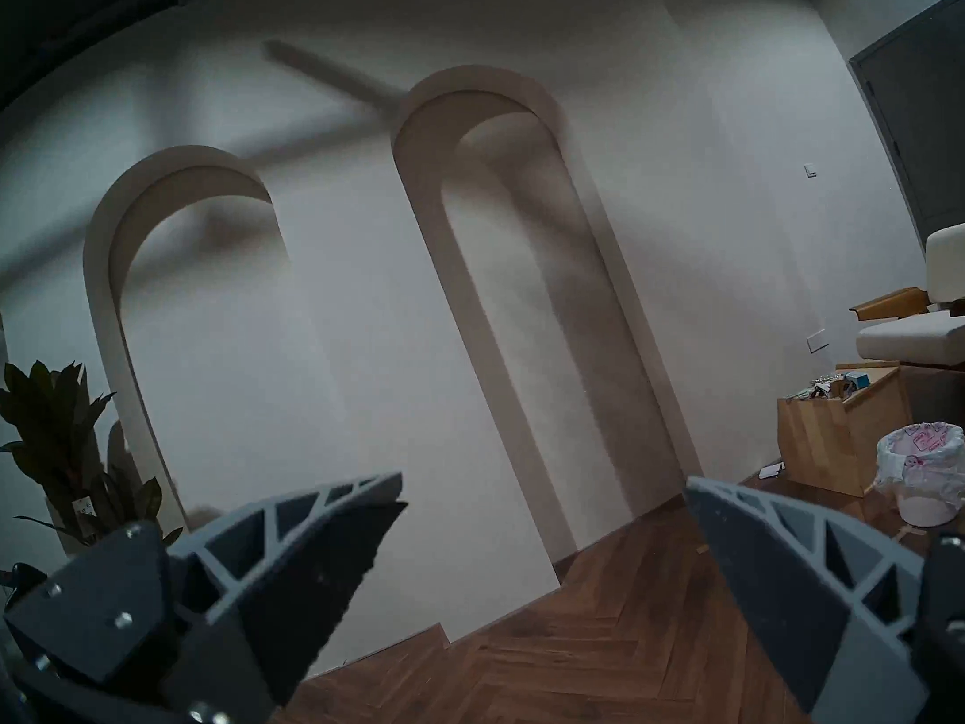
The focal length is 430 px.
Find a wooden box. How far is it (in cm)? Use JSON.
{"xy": [826, 437], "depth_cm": 151.2}
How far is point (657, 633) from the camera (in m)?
1.237
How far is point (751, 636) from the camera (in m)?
1.072
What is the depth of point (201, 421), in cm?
154.4
